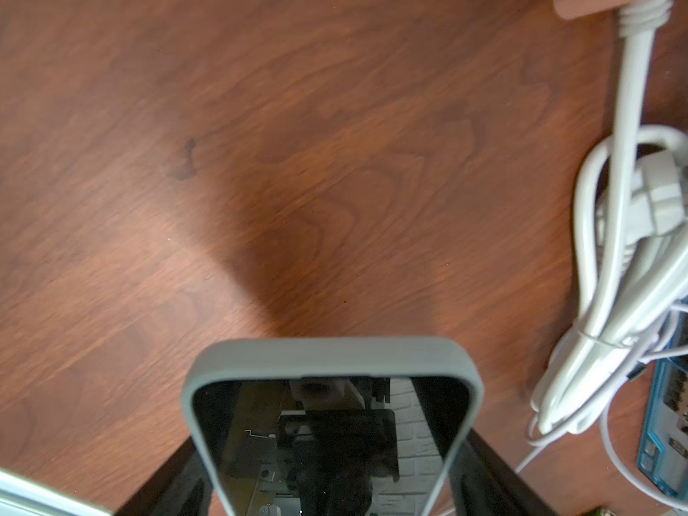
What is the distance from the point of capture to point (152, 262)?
0.370 feet

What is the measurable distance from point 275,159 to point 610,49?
138 mm

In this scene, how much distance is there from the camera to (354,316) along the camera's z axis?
149 millimetres

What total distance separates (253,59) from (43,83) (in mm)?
60

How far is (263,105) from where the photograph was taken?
0.324 feet

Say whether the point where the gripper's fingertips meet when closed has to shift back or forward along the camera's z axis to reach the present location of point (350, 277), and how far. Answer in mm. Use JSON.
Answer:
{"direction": "forward", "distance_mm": 44}

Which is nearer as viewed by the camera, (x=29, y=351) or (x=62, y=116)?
(x=62, y=116)

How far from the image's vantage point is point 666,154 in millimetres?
126

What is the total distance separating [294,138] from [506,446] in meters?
0.30

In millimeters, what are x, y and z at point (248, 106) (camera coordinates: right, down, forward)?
(-32, -47, 98)

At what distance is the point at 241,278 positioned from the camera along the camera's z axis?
12.5 cm

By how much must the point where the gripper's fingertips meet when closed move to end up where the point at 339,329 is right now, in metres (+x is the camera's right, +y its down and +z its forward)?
(0.000, -0.018, 0.057)

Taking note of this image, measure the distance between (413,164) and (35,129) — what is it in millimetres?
127

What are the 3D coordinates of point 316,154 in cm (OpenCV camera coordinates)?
(-1.0, -3.6, 11.0)

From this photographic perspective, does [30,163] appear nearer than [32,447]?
Yes

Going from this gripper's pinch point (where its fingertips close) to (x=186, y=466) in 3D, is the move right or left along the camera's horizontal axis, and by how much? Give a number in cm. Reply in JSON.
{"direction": "left", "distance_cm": 3.6}

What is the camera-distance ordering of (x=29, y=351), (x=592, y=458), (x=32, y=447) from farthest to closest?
(x=592, y=458)
(x=32, y=447)
(x=29, y=351)

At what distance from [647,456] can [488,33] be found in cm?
43.8

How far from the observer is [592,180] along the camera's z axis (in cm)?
13.6

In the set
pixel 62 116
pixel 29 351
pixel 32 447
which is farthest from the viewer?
pixel 32 447

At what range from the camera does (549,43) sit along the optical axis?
112 mm

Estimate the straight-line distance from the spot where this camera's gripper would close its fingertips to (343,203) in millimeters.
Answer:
78

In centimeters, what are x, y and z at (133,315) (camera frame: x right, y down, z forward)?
(-9.0, 2.3, 12.0)

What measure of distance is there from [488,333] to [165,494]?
6.92 inches

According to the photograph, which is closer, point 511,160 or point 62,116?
point 62,116

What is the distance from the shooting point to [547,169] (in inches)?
5.40

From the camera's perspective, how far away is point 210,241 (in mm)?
115
